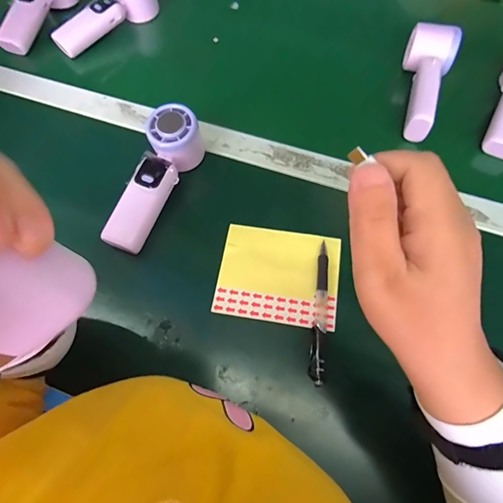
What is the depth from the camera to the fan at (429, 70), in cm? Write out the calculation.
Edge pixels: (443, 24), (405, 139)
Actual size across the line of sight ≈ 15.0 cm
Apparent size = sqrt((443 - 405)^2 + (139 - 24)^2) = 121 px
Focal length ≈ 360 px
Distance = focal length * actual size / apparent size = 360 * 15.0 / 121 = 44.6 cm
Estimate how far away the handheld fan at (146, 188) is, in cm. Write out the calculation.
Edge pixels: (186, 106), (127, 252)
Actual size across the line of sight ≈ 17.0 cm
Apparent size = sqrt((186 - 127)^2 + (252 - 106)^2) = 157 px
Distance = focal length * actual size / apparent size = 360 * 17.0 / 157 = 39.0 cm
